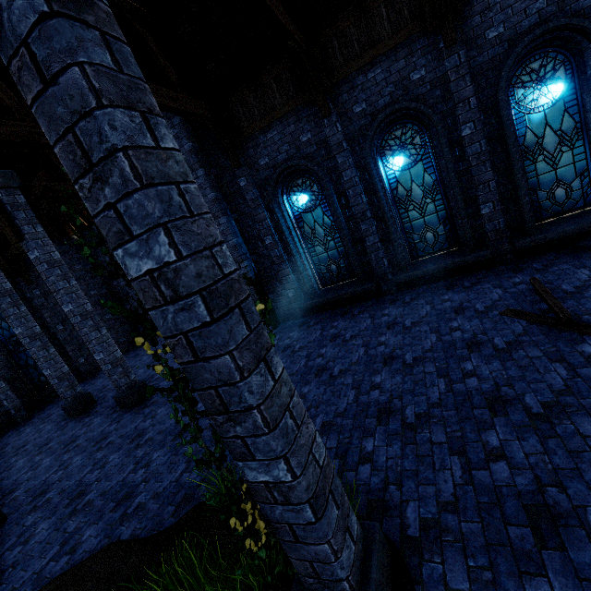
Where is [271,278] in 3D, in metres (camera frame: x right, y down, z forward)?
(-0.85, -0.59, 10.26)

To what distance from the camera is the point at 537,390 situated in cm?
387

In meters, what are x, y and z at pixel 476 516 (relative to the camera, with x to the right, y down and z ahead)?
(1.74, 2.13, 2.84)

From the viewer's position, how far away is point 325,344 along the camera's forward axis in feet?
25.1

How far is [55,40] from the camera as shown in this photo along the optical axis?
134 cm

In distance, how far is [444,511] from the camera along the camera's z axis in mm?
2996

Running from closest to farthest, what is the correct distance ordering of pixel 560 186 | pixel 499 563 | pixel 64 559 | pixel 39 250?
pixel 499 563 → pixel 64 559 → pixel 560 186 → pixel 39 250

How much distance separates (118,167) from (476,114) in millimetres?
8179

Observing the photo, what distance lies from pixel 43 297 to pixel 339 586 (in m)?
17.7

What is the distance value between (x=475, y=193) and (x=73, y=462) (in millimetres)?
12011

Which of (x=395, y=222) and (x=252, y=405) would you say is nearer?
(x=252, y=405)

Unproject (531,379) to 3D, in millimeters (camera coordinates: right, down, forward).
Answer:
(3237, 1159, 4055)

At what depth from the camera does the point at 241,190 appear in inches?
371

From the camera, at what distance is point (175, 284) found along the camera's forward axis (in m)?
1.63

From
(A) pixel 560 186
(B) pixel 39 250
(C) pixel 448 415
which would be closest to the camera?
(C) pixel 448 415

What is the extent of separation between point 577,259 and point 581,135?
2.86 metres

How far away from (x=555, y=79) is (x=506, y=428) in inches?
304

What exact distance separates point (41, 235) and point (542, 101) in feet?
42.5

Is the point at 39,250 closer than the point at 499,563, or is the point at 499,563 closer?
the point at 499,563

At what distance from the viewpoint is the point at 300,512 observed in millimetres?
2025

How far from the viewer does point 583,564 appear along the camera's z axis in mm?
2273

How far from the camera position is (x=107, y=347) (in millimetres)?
8797

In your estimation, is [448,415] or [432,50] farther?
[432,50]
